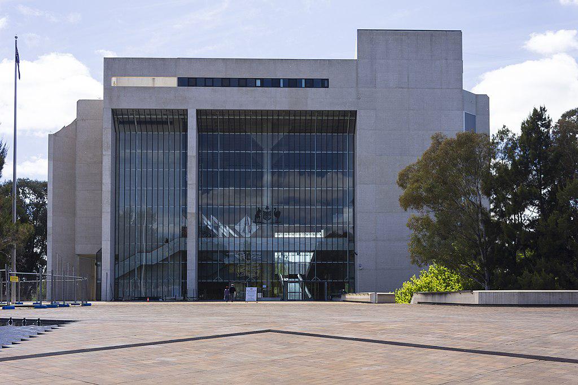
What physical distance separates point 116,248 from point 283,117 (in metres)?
20.0

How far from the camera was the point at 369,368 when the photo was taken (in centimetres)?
965

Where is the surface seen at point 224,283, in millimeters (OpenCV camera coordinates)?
(-6000, 8563, 59969)

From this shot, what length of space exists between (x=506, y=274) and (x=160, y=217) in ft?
110

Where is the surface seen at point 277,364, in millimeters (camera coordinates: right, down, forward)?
(-183, 2724, 10133)

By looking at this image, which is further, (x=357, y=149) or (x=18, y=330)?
(x=357, y=149)

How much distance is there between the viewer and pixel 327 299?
197 ft

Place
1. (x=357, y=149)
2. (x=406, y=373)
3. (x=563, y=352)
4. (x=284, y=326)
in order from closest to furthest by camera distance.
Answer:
(x=406, y=373) < (x=563, y=352) < (x=284, y=326) < (x=357, y=149)

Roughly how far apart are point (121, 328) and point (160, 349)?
5260 millimetres

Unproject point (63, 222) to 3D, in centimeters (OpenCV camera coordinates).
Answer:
(-2195, 291, 6234)

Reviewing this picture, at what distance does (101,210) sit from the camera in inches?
2477

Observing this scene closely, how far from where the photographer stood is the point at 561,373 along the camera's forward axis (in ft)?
29.2

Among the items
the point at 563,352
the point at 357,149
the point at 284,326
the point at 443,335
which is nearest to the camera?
the point at 563,352

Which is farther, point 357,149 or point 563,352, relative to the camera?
point 357,149

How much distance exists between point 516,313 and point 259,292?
38883 mm

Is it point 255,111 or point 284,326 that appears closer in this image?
point 284,326

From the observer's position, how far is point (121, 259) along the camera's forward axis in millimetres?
59656

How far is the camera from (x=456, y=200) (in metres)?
41.6

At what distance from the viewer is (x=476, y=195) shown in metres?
41.4

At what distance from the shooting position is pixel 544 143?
3844cm

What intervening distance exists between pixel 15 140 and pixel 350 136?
99.3 ft

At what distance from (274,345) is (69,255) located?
179 feet

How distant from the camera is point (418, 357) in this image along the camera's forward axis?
10.8 meters
